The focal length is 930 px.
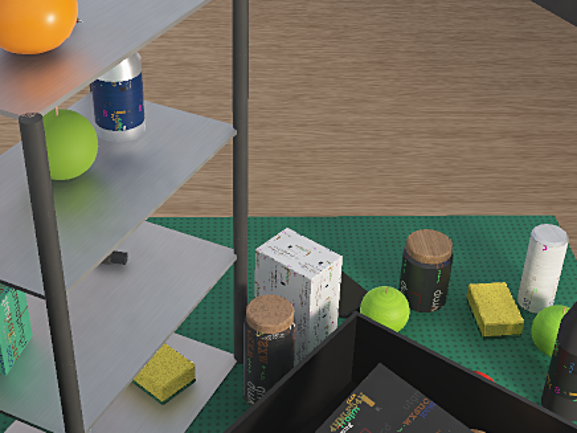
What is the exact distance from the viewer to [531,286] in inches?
53.77

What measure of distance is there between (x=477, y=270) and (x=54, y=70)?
87.2 centimetres

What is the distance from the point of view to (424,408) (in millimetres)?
1033

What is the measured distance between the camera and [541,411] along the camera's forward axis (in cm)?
107.5

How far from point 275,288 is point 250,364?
0.363ft

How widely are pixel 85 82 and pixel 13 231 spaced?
0.207m

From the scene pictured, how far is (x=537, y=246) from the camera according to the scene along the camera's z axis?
1.326 metres

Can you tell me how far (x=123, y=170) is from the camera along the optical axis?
100.1cm

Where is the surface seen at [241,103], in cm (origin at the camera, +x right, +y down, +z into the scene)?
(-5.3, -12.8, 105.6)

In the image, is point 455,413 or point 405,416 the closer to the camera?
point 405,416

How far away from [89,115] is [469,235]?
71.9 centimetres

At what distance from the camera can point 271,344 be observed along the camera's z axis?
45.27 inches

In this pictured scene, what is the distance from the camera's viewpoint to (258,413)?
1.079 metres

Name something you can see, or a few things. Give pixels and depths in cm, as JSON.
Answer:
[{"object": "box", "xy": [302, 285], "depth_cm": 119.6}, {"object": "sponge", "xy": [494, 311], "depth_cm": 134.8}]

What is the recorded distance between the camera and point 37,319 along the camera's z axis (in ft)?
3.535

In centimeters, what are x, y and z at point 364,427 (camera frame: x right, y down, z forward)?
(8.4, 23.1, 103.3)
